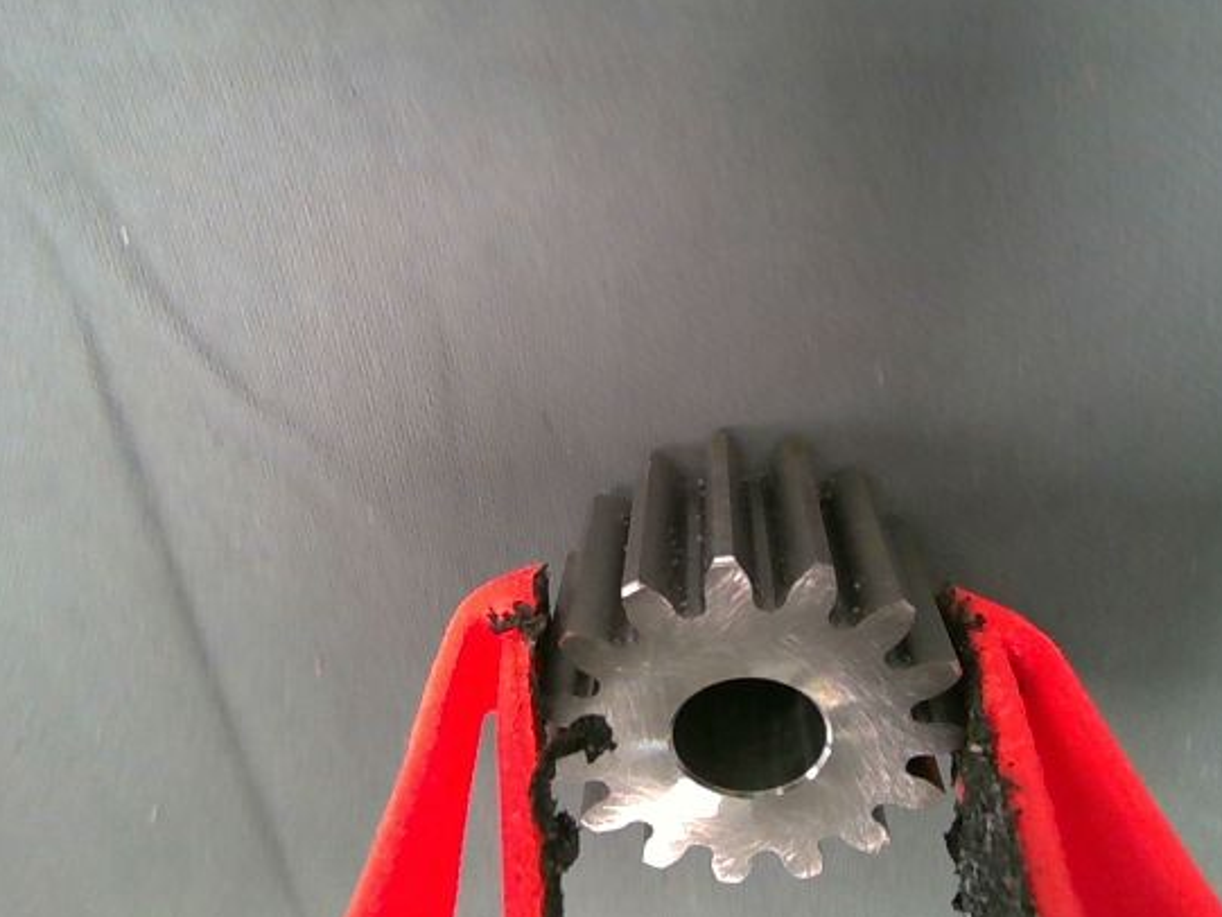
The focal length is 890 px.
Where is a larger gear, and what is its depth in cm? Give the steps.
Pixel: (757, 647)
Edges: (561, 657), (954, 657)
Size in the image = 954 - 561 = 393 px
True size ≈ 3.6 cm
Distance from the camera = focal length * true size / size in the image = 890 * 3.6 / 393 = 8.2 cm
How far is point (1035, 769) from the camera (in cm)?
7.1
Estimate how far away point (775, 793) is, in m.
0.09
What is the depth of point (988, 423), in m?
0.10
